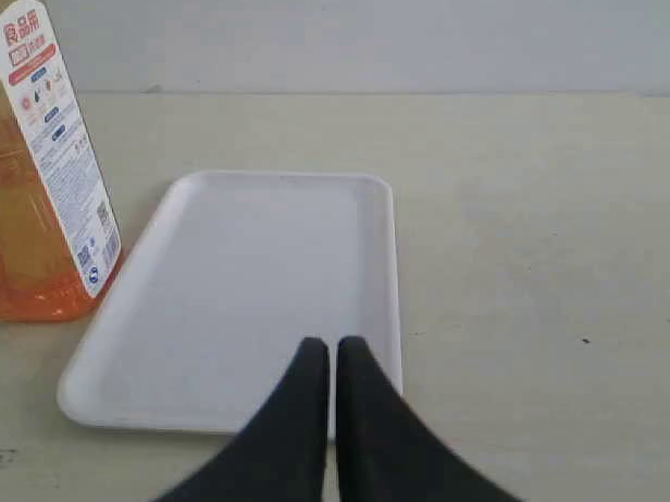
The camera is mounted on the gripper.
In the actual world, the spot at (344, 82) is how far from the spot at (264, 74)? 9.5 cm
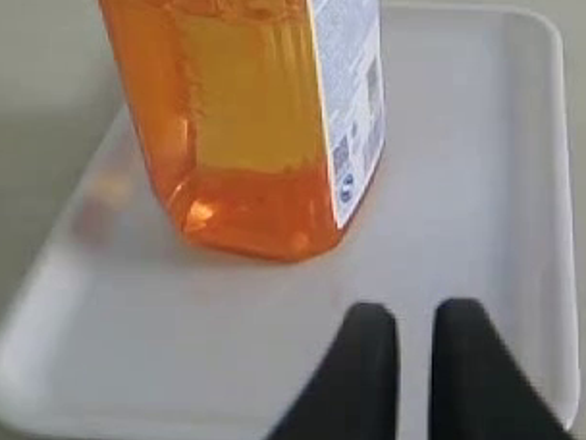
In the actual world, the spot at (255, 390) is how far from the spot at (307, 431)? 23.9 cm
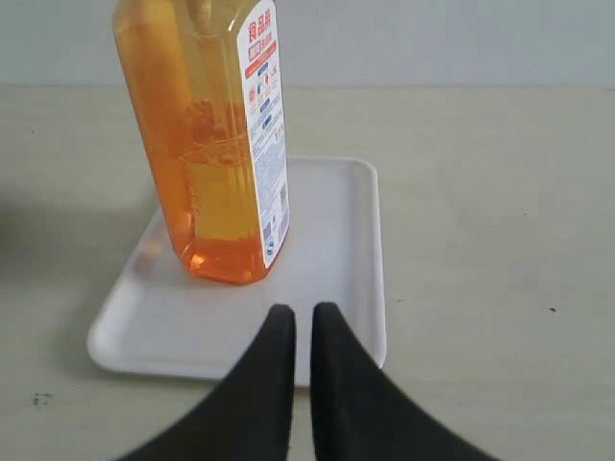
In the actual world, the spot at (441, 181) is how far from the spot at (521, 419)? 24.2 cm
